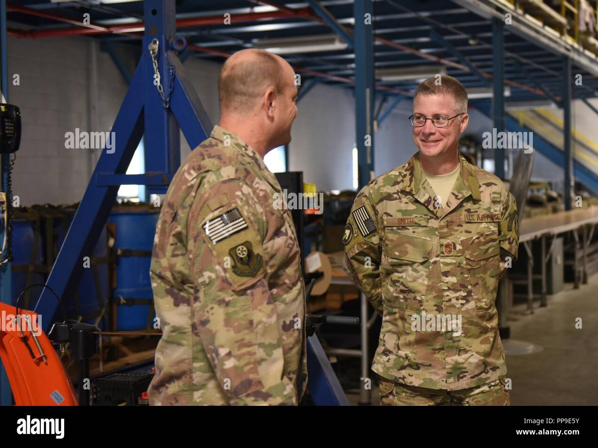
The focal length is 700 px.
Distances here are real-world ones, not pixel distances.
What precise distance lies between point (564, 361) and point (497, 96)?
4383 mm

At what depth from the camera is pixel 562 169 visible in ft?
80.4

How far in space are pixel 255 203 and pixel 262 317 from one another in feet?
0.90

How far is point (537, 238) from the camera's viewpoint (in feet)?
28.2

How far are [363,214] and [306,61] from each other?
13.6 metres

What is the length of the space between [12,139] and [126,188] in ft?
31.9

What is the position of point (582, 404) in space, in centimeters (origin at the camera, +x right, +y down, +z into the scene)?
(213, 136, 527)

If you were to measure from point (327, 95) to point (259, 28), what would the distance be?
323 inches

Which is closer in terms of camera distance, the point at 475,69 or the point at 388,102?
the point at 475,69

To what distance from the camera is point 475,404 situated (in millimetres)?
2358

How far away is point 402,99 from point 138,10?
13.2 metres

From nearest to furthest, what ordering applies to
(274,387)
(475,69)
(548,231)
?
(274,387) → (548,231) → (475,69)

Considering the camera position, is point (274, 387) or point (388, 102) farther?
point (388, 102)

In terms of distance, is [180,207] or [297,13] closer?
[180,207]

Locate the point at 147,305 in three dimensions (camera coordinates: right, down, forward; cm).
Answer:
(-143, 78, 666)

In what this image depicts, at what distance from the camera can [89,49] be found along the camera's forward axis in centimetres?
1210

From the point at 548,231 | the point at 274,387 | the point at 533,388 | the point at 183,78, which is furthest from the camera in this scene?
the point at 548,231

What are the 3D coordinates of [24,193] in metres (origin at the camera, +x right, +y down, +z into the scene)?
(-4.24, -0.48, 10.85)

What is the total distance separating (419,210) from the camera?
250 cm

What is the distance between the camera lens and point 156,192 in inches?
124

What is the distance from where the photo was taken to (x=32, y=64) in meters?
11.0

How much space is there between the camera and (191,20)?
1054 cm

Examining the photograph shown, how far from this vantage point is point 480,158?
25384mm
